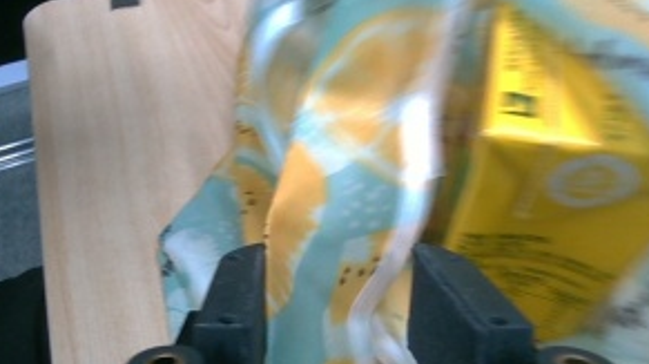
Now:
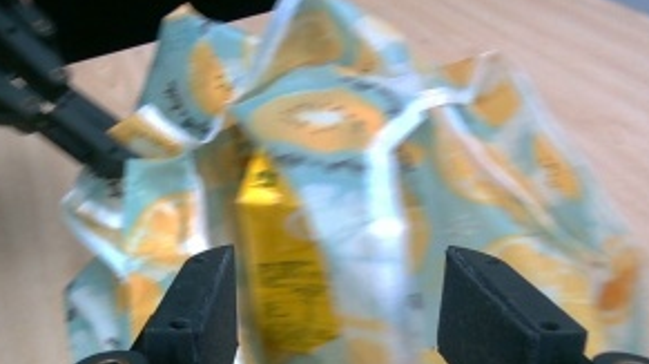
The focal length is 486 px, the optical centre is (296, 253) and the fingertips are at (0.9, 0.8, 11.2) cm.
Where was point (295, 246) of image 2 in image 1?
[543, 215]
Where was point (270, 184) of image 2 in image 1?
[530, 113]
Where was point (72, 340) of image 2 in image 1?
[168, 300]
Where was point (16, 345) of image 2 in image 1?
[101, 299]
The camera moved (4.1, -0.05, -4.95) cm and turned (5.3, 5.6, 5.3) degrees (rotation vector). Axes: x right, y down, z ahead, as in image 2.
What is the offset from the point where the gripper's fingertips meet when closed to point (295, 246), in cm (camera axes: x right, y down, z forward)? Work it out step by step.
Same point in image 1: (543, 215)
Lens distortion: small
With the camera's turn undone = (543, 215) rotated by (-5.3, -5.6, -5.3) degrees = (483, 241)
Shift in x = 483 - 295 = 188 px
Pixels from centre = 483 - 296 = 187 px
Depth = (focal length * move right - pixels from centre * move ahead) / shift = (486 * 4.1 - 187 * (-4.95)) / 188 = (1992.6 - (-925.65)) / 188 = 2918.25 / 188 = 15.5 cm
Right of the camera = (x - centre x) * depth / focal length = (295 - 296) * 15.5 / 486 = 0.0 cm
Down from the camera = (y - centre y) * depth / focal length = (246 - 253) * 15.5 / 486 = -0.2 cm
From the fingertips = (right, down, depth) - fingertips = (0.0, -0.2, 15.5) - (0.9, 0.8, 11.2) = (-0.9, -1.0, 4.3) cm
Would the fingertips close on that exact spot? no
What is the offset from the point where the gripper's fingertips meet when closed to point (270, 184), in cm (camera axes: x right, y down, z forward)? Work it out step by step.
Same point in image 1: (530, 113)
Lens distortion: small
With the camera's turn undone = (530, 113) rotated by (-5.3, -5.6, -5.3) degrees = (459, 148)
Shift in x = 459 - 270 = 189 px
Pixels from centre = 459 - 296 = 163 px
Depth = (focal length * move right - pixels from centre * move ahead) / shift = (486 * 4.1 - 163 * (-4.95)) / 189 = (1992.6 - (-806.85)) / 189 = 2799.45 / 189 = 14.8 cm
Right of the camera = (x - centre x) * depth / focal length = (270 - 296) * 14.8 / 486 = -0.8 cm
Down from the camera = (y - centre y) * depth / focal length = (184 - 253) * 14.8 / 486 = -2.1 cm
From the fingertips = (right, down, depth) - fingertips = (-0.8, -2.1, 14.8) - (0.9, 0.8, 11.2) = (-1.7, -2.9, 3.6) cm
Would the fingertips close on that exact spot? no
